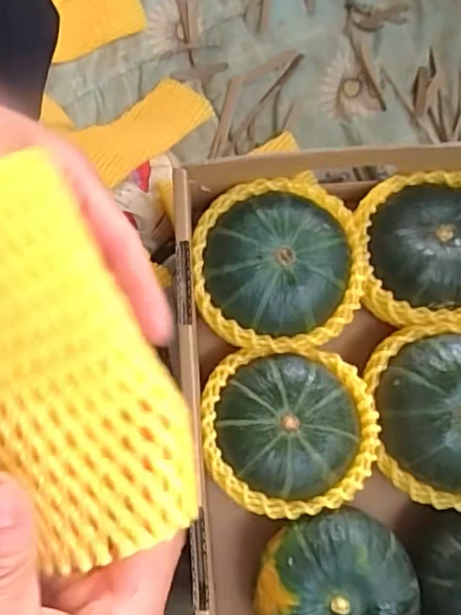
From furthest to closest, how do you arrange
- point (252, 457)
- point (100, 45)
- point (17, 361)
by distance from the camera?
point (100, 45) → point (252, 457) → point (17, 361)

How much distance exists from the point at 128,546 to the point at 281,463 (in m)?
0.21

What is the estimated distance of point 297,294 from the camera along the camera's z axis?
41.7 cm

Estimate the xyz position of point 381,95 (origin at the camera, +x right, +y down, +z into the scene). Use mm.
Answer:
(148, -211, 602)

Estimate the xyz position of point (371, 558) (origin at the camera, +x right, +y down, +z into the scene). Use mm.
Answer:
(85, 154, 376)

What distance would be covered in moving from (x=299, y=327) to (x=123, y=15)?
1.186 ft

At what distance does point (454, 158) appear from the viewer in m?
0.43

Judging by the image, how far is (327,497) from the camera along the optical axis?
39.5 cm

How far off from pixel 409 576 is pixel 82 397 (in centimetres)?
28.4

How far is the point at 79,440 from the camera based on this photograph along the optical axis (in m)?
0.20

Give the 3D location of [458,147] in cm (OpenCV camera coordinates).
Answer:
(15.6, -11.1, 42.4)

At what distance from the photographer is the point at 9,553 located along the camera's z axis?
17.7 cm

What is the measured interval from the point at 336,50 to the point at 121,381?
51.0 centimetres

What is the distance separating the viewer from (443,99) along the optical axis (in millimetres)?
606

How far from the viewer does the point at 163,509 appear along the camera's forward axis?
194mm

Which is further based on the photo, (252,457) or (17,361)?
(252,457)

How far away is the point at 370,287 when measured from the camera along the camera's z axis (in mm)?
440

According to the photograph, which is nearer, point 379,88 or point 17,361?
point 17,361

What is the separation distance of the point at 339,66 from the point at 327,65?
1.4 centimetres

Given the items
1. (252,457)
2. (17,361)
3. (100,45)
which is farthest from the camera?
(100,45)

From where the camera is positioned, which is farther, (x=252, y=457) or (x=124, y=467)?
(x=252, y=457)

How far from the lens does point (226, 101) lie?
58.1 cm

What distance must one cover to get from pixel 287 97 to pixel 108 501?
0.48 m
